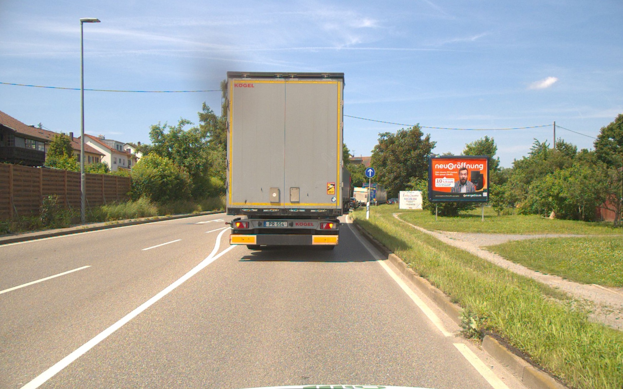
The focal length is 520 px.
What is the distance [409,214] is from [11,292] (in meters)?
37.8

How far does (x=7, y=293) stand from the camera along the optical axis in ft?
25.7

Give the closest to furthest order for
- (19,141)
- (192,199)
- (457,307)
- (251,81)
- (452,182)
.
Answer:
1. (457,307)
2. (251,81)
3. (452,182)
4. (192,199)
5. (19,141)

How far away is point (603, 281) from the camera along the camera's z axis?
452 inches

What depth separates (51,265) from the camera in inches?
419

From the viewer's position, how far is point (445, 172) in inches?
1320

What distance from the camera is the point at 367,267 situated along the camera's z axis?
1061cm

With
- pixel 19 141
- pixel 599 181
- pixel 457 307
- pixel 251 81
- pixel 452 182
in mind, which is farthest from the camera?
pixel 19 141

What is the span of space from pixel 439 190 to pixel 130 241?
2239cm

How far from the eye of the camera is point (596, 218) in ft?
117

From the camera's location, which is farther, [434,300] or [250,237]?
[250,237]

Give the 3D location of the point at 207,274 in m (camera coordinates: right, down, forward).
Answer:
(-2.04, 1.47, 9.76)

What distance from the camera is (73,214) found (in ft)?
68.4

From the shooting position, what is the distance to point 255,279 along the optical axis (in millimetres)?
9127

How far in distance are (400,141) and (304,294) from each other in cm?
5090

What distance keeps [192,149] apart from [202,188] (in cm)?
308

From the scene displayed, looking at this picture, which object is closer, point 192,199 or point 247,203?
point 247,203

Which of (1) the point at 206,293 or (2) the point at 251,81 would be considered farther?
(2) the point at 251,81

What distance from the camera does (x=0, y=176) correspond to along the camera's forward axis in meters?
16.6

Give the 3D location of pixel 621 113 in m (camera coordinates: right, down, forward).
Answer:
(40.54, -9.85, 69.57)

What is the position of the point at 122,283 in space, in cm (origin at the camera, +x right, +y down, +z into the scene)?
(-321, 146, 869)

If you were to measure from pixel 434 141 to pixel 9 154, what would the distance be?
41.1m

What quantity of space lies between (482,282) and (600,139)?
7312 centimetres
